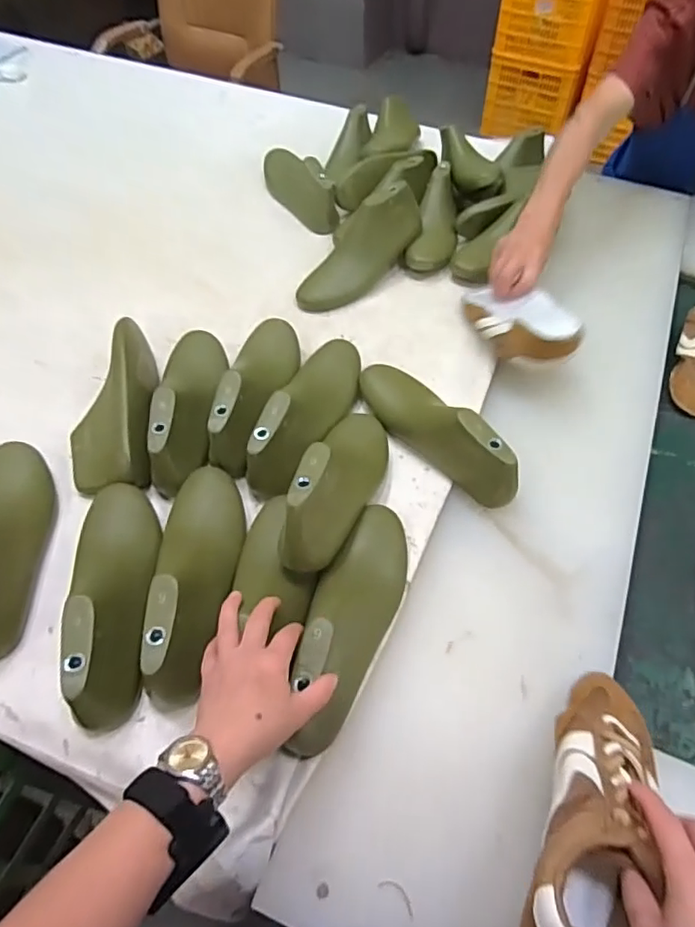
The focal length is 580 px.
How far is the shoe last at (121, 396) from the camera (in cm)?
72.4
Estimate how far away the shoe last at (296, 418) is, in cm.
73.4
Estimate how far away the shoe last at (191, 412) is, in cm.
73.7
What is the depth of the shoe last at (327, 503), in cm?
64.8
